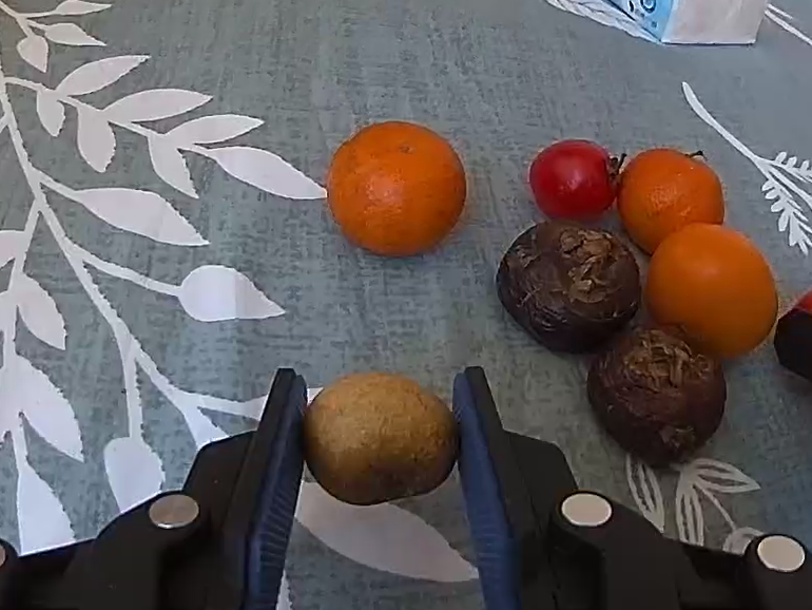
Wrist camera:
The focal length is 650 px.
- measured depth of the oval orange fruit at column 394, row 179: 0.173m
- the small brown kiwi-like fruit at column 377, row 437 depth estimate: 0.102m
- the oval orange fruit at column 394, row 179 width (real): 0.038m
